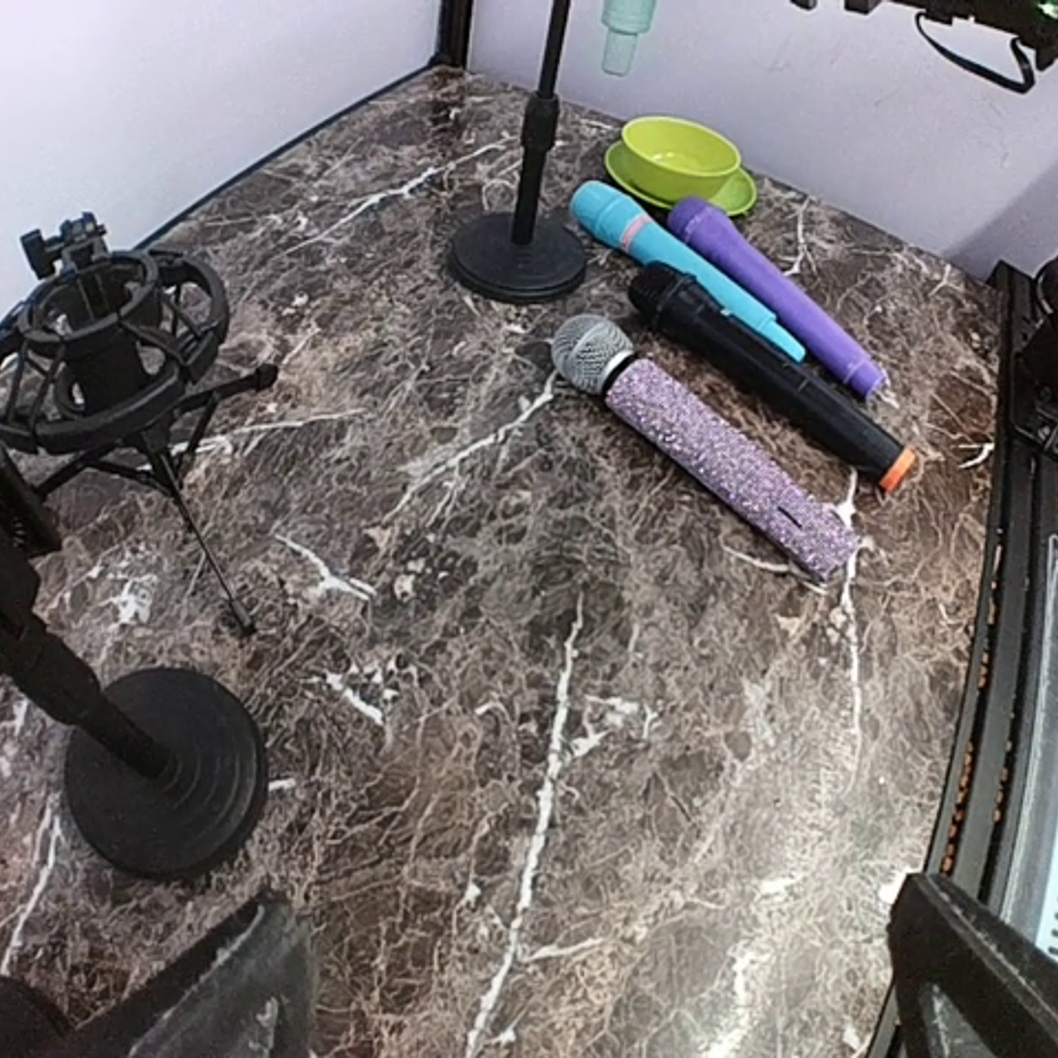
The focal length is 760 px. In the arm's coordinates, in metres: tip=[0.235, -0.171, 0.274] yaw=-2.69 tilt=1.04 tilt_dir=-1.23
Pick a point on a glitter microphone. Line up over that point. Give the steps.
Glitter microphone: pixel (594, 353)
Going straight down, the gripper lands at: (499, 976)
Error right in the picture ≈ 0.040 m
Error up in the picture ≈ 0.355 m
Picture right, in the arm's axes = (cos(yaw), sin(yaw)) = (cos(-2.69), sin(-2.69)) = (-0.900, -0.436)
Picture up, in the arm's axes = (-sin(yaw), cos(yaw)) = (0.436, -0.900)
Move = error right × picture right + error up × picture up = 0.040 × (-0.900, -0.436) + 0.355 × (0.436, -0.900) = (0.119, -0.337) m
New position = tip + move = (0.235, -0.171) + (0.119, -0.337) = (0.354, -0.508) m
Distance to move = √(0.119² + (-0.337)²) = 0.357 m
Already lined up (within 0.02 m)? 0.357 ≥ 0.02, so no
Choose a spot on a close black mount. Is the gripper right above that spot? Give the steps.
Close black mount: pixel (89, 373)
Going straight down, the gripper lands at: (499, 976)
Error right in the picture ≈ -0.153 m
Error up in the picture ≈ 0.151 m
Picture right, in the arm's axes = (cos(yaw), sin(yaw)) = (cos(-2.69), sin(-2.69)) = (-0.900, -0.436)
Picture up, in the arm's axes = (-sin(yaw), cos(yaw)) = (0.436, -0.900)
Move = error right × picture right + error up × picture up = -0.153 × (-0.900, -0.436) + 0.151 × (0.436, -0.900) = (0.204, -0.069) m
New position = tip + move = (0.235, -0.171) + (0.204, -0.069) = (0.439, -0.240) m
Distance to move = √(0.204² + (-0.069)²) = 0.215 m
Lined up (within 0.02 m)? 0.215 ≥ 0.02, so no
